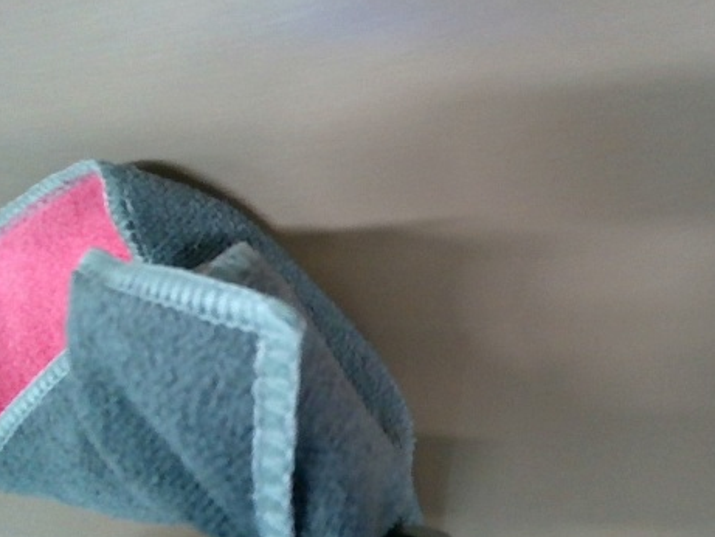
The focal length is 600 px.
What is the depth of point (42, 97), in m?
0.15
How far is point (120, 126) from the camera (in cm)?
14.6
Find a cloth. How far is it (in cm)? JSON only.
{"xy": [143, 363], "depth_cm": 10.3}
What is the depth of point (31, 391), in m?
0.13
